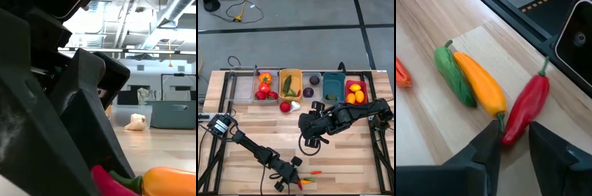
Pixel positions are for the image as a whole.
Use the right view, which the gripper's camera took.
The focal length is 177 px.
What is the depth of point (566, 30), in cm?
10.9
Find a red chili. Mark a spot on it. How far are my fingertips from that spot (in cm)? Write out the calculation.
Where the fingertips would meet: at (514, 130), depth: about 11.0 cm
Red chili: at (527, 106), depth: about 11.0 cm
Ahead = object depth - fingertip depth = 11.0 - 11.0 = 0.0 cm
Right of the fingertips: about 0.8 cm
Down from the fingertips: about -1.5 cm
Total distance = sqrt(ahead^2 + right^2 + down^2) = sqrt(0.0^2 + 0.8^2 + (-1.5)^2) = 1.7 cm
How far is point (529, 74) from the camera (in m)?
0.14
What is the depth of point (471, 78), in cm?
11.8
